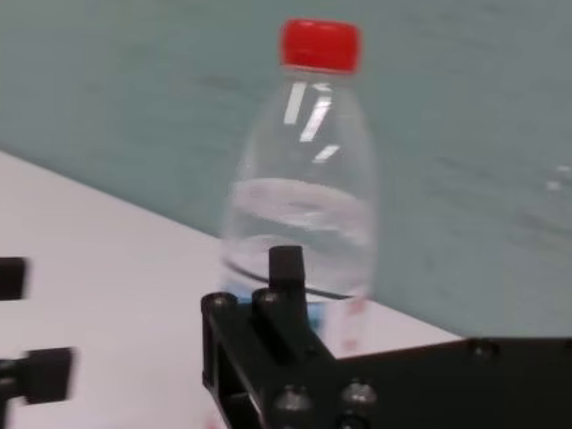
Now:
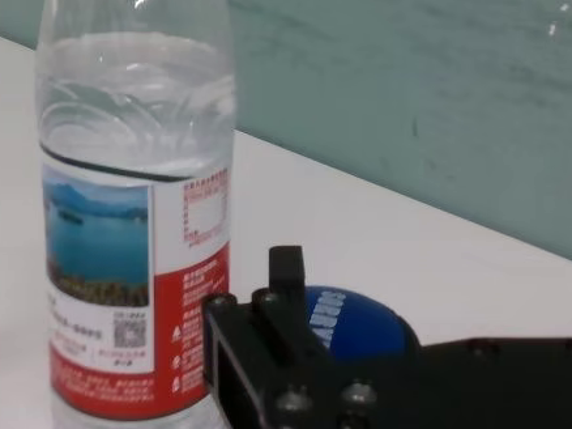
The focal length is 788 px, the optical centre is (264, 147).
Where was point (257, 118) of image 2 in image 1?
hidden
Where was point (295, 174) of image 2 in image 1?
hidden
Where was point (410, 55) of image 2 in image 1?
[425, 197]
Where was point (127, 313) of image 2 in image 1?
hidden
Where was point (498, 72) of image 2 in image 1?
[505, 217]
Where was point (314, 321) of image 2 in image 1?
hidden
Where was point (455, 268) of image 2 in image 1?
hidden
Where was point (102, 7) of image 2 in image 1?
[292, 166]
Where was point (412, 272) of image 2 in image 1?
hidden
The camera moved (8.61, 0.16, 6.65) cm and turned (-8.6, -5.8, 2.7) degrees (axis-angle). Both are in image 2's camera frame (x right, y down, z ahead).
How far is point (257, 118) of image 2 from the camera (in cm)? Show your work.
Match in image 1: hidden, so can't triangulate
Depth ≈ 62.9 cm
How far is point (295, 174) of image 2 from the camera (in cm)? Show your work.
Match in image 1: hidden, so can't triangulate
Depth ≈ 56.0 cm
